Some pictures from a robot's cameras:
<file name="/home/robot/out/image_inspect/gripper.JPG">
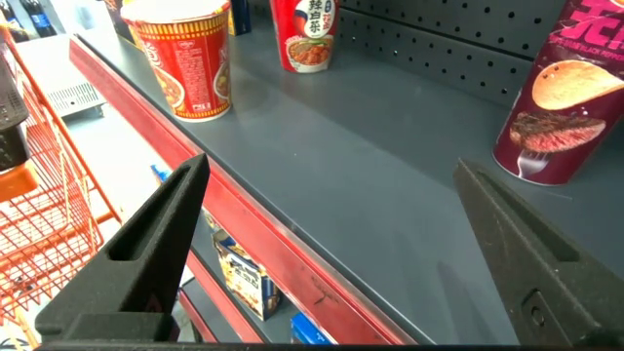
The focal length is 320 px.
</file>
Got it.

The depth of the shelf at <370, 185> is 297 mm.
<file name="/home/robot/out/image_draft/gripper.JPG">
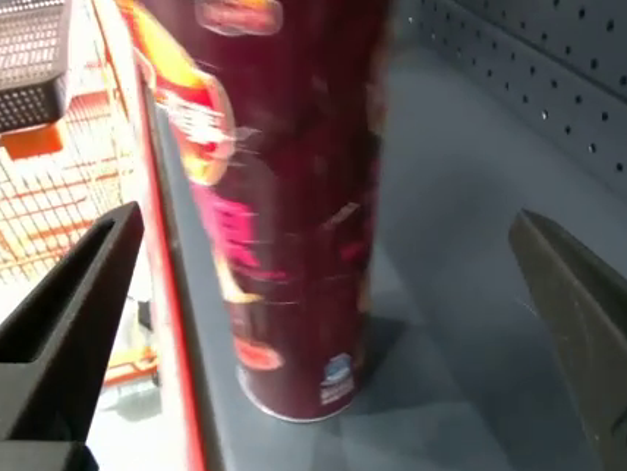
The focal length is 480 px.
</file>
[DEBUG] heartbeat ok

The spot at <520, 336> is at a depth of 271 mm.
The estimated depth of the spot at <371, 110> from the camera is 128 mm.
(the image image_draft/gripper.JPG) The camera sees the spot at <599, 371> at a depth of 88 mm.
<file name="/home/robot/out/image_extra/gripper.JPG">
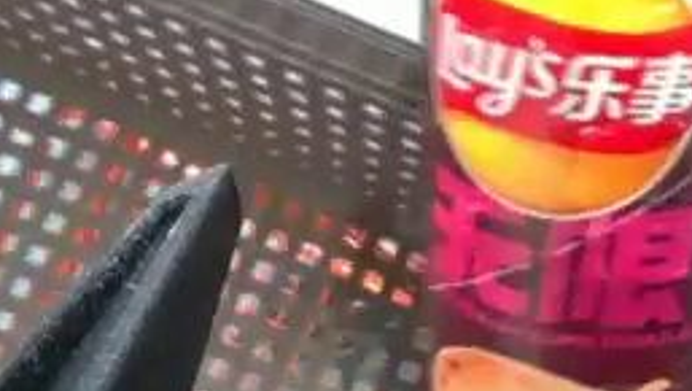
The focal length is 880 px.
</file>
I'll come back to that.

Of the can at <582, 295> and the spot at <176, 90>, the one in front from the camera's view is the can at <582, 295>.
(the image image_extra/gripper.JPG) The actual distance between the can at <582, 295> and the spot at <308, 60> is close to 106 mm.
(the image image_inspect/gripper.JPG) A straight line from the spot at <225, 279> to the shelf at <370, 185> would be 441 mm long.
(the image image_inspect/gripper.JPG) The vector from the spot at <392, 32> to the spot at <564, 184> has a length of 298 mm.
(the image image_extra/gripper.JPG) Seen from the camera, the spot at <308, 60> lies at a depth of 231 mm.
